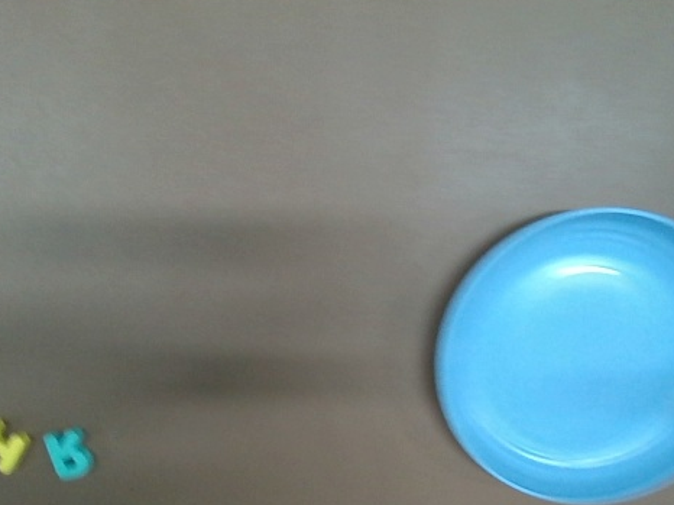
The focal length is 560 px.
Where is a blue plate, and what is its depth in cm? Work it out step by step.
Location: (596, 358)
Opposite edges: (596, 209), (596, 502)
Size in the image = 502 - 209 = 293 px
Real size ≈ 19.5 cm
Depth = focal length · real size / size in the image = 560 · 19.5 / 293 = 37.3 cm
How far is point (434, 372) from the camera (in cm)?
38.3
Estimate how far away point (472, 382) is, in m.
0.374
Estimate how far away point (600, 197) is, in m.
0.353
